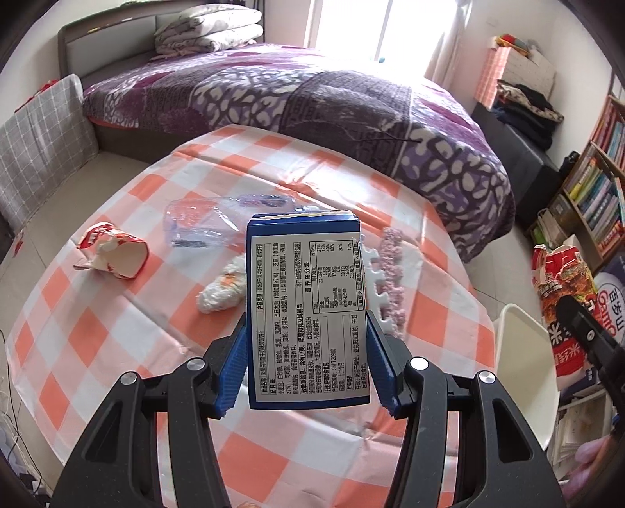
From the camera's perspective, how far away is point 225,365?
77 millimetres

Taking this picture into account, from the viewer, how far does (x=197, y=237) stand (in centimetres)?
28.1

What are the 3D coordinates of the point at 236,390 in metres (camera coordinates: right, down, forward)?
(-0.028, 0.052, 0.081)

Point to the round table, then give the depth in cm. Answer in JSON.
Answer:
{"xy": [117, 351], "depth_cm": 18.3}

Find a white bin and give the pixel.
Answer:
(524, 374)

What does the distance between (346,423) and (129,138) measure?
1.121m

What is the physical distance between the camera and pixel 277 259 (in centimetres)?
11.3

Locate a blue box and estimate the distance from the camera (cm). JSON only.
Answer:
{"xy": [306, 312], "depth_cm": 10.7}

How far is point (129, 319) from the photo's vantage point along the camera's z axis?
0.675 ft

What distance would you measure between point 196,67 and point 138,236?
0.776m

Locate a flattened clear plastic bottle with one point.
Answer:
(206,223)

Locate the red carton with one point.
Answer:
(563, 281)

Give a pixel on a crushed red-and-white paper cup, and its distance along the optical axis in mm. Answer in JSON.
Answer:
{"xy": [113, 249], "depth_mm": 202}

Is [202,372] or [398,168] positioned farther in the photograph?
[398,168]

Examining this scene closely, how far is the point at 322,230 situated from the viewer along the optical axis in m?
0.118

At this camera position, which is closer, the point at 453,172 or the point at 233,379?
the point at 233,379

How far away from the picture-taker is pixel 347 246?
0.115 meters

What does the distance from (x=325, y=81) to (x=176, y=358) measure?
643 millimetres

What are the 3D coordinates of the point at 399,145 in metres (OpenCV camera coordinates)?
(0.184, -0.226, 0.419)

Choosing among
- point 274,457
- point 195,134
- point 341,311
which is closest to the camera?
point 341,311

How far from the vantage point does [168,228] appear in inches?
10.95

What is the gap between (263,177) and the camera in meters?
0.347

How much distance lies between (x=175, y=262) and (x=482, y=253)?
95.0cm
